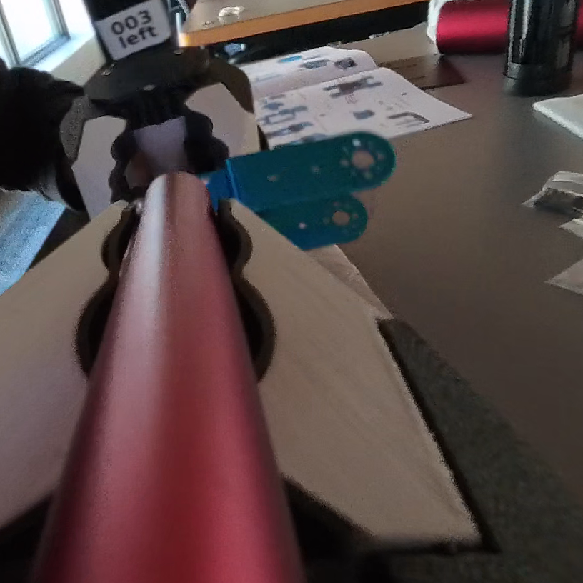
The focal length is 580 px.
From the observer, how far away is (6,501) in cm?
6.3

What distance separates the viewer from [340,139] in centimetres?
23.0

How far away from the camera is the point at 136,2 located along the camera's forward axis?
0.297m

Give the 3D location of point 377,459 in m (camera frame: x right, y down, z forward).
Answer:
(0.009, 0.020, 0.076)

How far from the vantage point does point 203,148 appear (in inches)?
12.20

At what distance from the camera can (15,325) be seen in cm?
8.7

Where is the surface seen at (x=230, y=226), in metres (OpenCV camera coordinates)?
(-0.015, -0.014, 0.122)

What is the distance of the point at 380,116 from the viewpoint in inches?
23.18

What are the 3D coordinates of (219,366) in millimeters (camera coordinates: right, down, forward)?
(-9, 9, 68)

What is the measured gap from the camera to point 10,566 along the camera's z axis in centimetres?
5.8

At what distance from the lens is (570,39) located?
0.558 metres

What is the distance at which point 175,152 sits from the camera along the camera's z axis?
1.021ft
